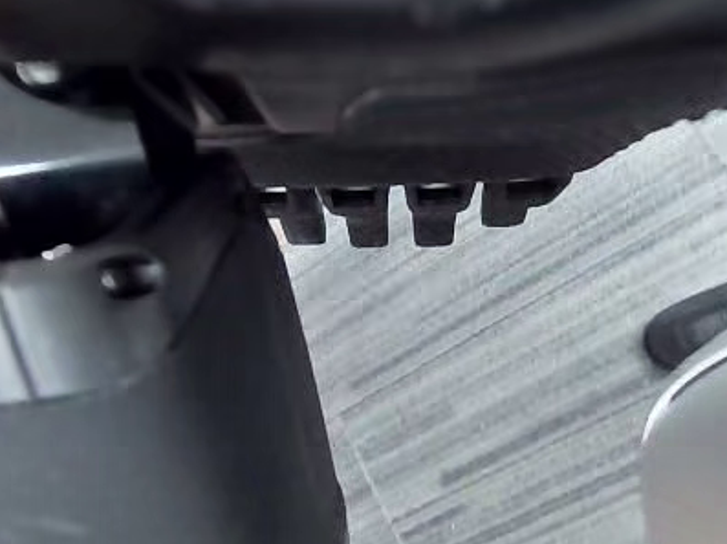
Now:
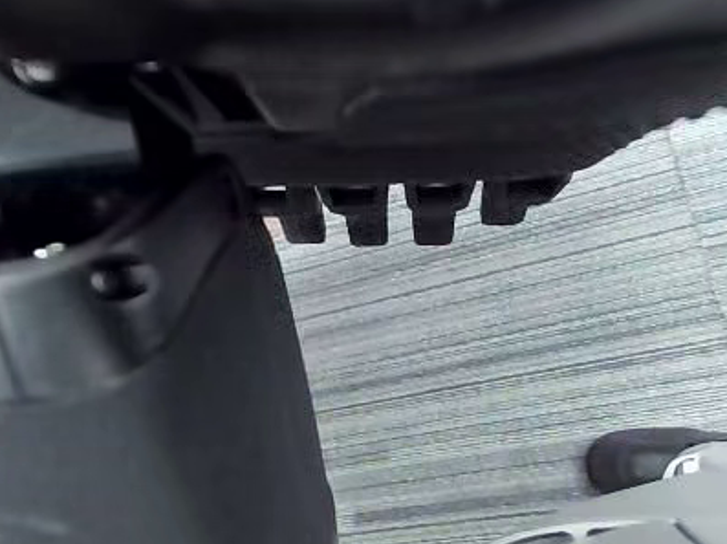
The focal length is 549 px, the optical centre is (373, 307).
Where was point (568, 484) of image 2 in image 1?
[637, 376]
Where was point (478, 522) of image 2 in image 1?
[565, 443]
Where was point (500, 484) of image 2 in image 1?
[573, 400]
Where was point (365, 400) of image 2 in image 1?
[415, 369]
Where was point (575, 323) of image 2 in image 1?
[590, 224]
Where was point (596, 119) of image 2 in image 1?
on the gripper
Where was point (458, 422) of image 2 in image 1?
[511, 357]
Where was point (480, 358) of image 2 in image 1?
[511, 289]
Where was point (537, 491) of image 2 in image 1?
[610, 394]
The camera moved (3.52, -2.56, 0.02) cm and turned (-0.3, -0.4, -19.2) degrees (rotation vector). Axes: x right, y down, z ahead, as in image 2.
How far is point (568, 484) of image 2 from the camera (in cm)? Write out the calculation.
Same point in image 1: (637, 376)
Lens distortion: small
Corrected for the turn = (637, 376) rotated by (0.3, 0.4, 19.2) degrees = (604, 457)
Disparity in x = 604 − 568 = 36 px
Pixels from centre = 604 − 373 = 231 px
Depth = (focal length × move right − pixels from centre × move ahead) ÷ disparity = (549 × 3.52 − 231 × 0.02) ÷ 36 = (1932.48 − 4.62) ÷ 36 = 1927.86 ÷ 36 = 53.6 cm
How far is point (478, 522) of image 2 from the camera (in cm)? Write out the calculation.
Same point in image 1: (565, 443)
Lens distortion: small
Corrected for the turn = (565, 443) rotated by (0.3, 0.4, 19.2) degrees = (514, 497)
Disparity in x = 514 − 478 = 36 px
Pixels from centre = 514 − 373 = 141 px
Depth = (focal length × move right − pixels from centre × move ahead) ÷ disparity = (549 × 3.52 − 141 × 0.02) ÷ 36 = (1932.48 − 2.82) ÷ 36 = 1929.66 ÷ 36 = 53.6 cm
